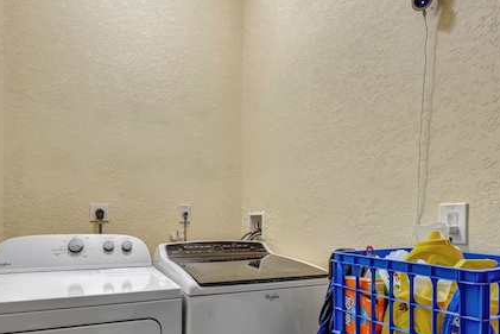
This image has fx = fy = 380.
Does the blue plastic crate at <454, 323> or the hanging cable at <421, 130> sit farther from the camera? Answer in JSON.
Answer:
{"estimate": "hanging cable"}
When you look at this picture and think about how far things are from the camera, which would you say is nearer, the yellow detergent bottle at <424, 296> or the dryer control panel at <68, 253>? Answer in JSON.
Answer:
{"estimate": "yellow detergent bottle"}
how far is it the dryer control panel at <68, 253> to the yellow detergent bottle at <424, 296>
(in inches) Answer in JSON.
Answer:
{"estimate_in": 47.3}
